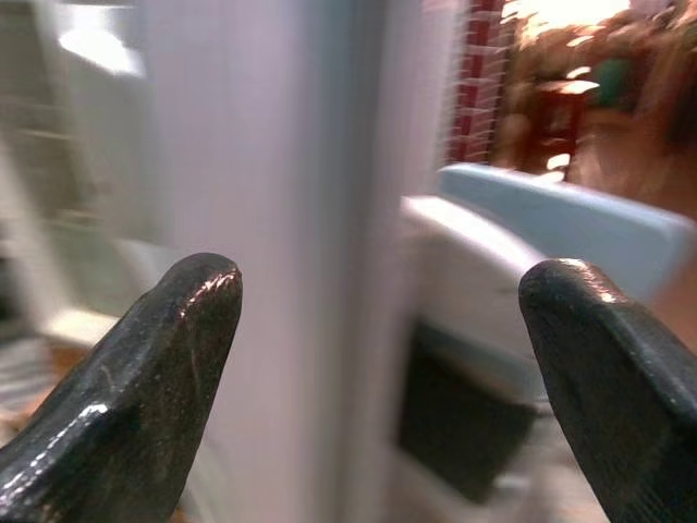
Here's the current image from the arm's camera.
| depth of the point at (618, 503) (cm) | 6.9 |
| est. distance the point at (566, 315) to the point at (647, 318) (cm) | 1.3 |
| which nearer the point at (87, 435) or the point at (54, 244) | point at (87, 435) |
| camera range to the point at (647, 318) (cm) | 7.0 |
| estimated depth of the point at (638, 506) (cm) | 6.4 |
| the point at (175, 490) camera range (cm) | 7.3 |
